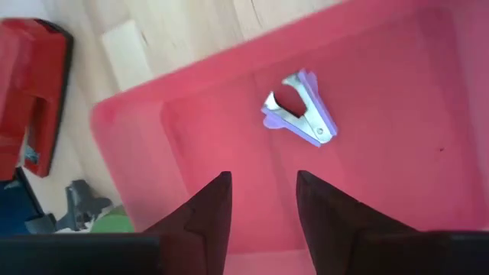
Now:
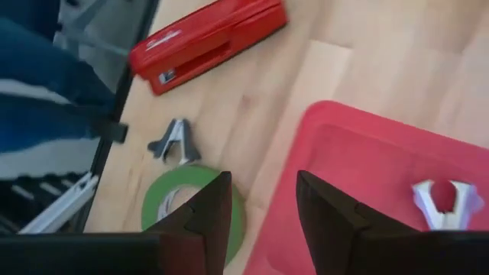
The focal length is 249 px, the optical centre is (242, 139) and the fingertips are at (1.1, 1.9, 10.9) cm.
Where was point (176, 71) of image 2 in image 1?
[34, 148]
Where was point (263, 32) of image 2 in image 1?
[55, 65]
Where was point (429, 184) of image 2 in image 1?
[273, 97]
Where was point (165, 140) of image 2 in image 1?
[71, 210]
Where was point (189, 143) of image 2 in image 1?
[91, 199]
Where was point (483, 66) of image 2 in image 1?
out of view
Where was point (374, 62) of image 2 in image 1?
[156, 15]
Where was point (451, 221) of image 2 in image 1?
[314, 119]
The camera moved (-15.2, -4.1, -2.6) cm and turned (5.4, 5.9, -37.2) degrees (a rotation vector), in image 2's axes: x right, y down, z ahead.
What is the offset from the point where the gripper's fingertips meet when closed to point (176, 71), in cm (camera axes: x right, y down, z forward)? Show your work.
Match in image 1: (34, 148)
Lens distortion: small
With the camera's turn undone = (34, 148) rotated by (-5.4, -5.9, 37.2) degrees = (26, 26)
Disparity in x = 26 - 176 = -150 px
Pixels from centre = 26 - 242 = -216 px
Depth = (focal length * move right - pixels from centre * move ahead) / disparity = (249 * (-15.2) - (-216) * (-2.6)) / (-150) = (-3784.8 - 561.6) / (-150) = -4346.4 / (-150) = 29.0 cm
Right of the camera = (x - centre x) * depth / focal length = (176 - 242) * 29.0 / 249 = -7.7 cm
Down from the camera = (y - centre y) * depth / focal length = (71 - 139) * 29.0 / 249 = -7.9 cm
Offset = (right, down, depth) - fingertips = (-7.7, -7.9, 29.0) - (1.1, 1.9, 10.9) = (-8.8, -9.8, 18.1) cm
Would closing now pinch that exact spot? no
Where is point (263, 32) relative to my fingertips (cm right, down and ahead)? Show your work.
Match in image 1: (55, 65)
Lens distortion: small
With the camera's turn undone = (55, 65) rotated by (-5.4, -5.9, 37.2) degrees = (104, -23)
Disparity in x = 104 - 263 = -159 px
Pixels from centre = 104 - 242 = -138 px
Depth = (focal length * move right - pixels from centre * move ahead) / disparity = (249 * (-15.2) - (-138) * (-2.6)) / (-159) = (-3784.8 - 358.8) / (-159) = -4143.6 / (-159) = 26.1 cm
Right of the camera = (x - centre x) * depth / focal length = (263 - 242) * 26.1 / 249 = 2.2 cm
Down from the camera = (y - centre y) * depth / focal length = (32 - 139) * 26.1 / 249 = -11.2 cm
Offset = (right, down, depth) - fingertips = (2.2, -11.2, 26.1) - (1.1, 1.9, 10.9) = (1.1, -13.1, 15.2) cm
Would closing now pinch that exact spot? no
